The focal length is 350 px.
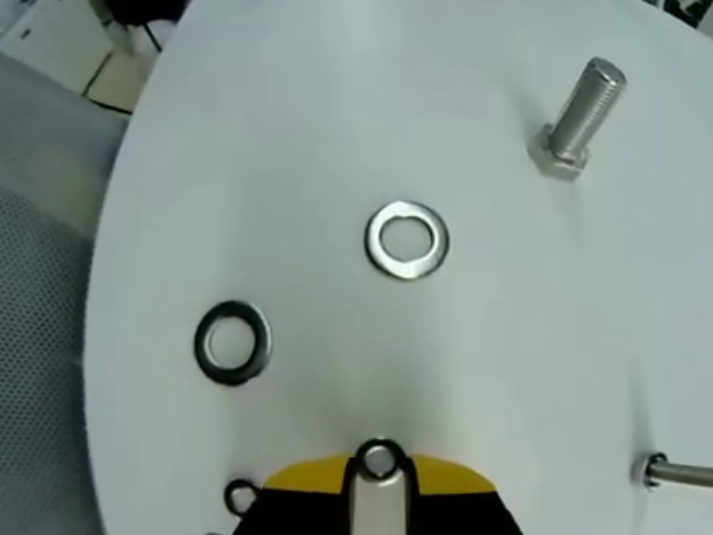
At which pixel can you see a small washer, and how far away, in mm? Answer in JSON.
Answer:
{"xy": [241, 494], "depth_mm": 111}

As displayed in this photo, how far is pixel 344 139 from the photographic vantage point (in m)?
0.168

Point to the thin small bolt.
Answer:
[690, 478]

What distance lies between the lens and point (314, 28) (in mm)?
215

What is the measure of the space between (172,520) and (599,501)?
187mm

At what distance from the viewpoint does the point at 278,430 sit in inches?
4.75

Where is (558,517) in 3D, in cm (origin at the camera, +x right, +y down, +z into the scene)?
(8.3, 10.0, 9.8)

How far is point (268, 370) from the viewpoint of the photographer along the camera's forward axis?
0.129 meters

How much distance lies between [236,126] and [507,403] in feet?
0.629

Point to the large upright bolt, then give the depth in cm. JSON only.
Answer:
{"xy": [578, 116], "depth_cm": 12.3}

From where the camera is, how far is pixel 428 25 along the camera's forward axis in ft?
0.691

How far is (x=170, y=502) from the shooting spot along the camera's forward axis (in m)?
0.110

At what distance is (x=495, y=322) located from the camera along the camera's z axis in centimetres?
13.1

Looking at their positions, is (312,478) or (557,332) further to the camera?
(557,332)

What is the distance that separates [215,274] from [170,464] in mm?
86

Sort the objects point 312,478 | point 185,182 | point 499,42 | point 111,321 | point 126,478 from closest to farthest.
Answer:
point 312,478 → point 126,478 → point 111,321 → point 185,182 → point 499,42

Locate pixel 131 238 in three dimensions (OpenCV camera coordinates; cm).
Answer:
(-11.9, -1.8, 15.8)

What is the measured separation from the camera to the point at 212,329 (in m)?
0.136

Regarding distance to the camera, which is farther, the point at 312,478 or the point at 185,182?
the point at 185,182

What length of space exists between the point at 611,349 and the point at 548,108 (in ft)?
0.470
